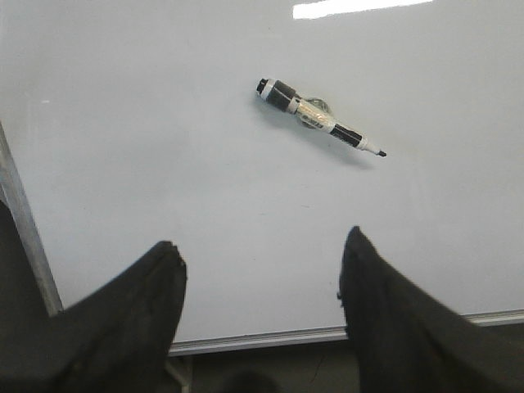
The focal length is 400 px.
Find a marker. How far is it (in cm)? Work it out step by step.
Pixel: (273, 92)
Opposite edges: (259, 83), (383, 156)
Size in the image = sqrt((383 - 259)^2 + (156 - 83)^2) = 144 px
True size ≈ 13.6 cm
Depth = focal length * true size / size in the image = 400 * 13.6 / 144 = 37.8 cm
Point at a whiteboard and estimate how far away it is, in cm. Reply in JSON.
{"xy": [142, 135], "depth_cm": 40.5}
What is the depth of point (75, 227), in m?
0.439
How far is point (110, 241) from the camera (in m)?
0.444
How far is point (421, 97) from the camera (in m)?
0.390
